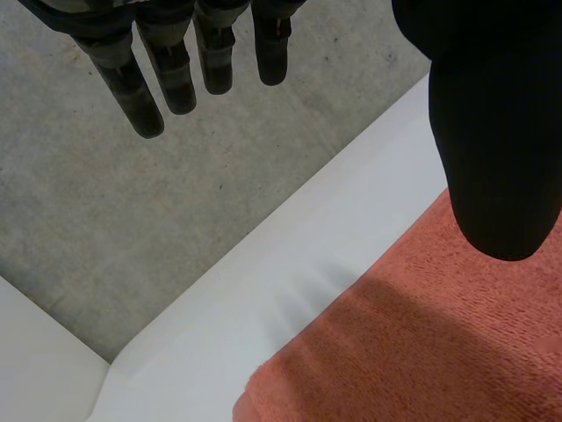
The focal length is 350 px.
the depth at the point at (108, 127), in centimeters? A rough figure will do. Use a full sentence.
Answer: In this image, the depth of the point at (108, 127) is roughly 57 cm.
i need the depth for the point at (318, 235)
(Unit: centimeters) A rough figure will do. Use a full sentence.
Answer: The point at (318, 235) has a depth from the camera of 42 cm.
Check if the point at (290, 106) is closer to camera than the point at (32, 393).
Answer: No.
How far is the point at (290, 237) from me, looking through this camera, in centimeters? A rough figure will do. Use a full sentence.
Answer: Looking through the camera, the point at (290, 237) is about 48 cm away.
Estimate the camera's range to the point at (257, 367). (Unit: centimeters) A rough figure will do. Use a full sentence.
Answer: The depth at the point at (257, 367) is 29 cm.
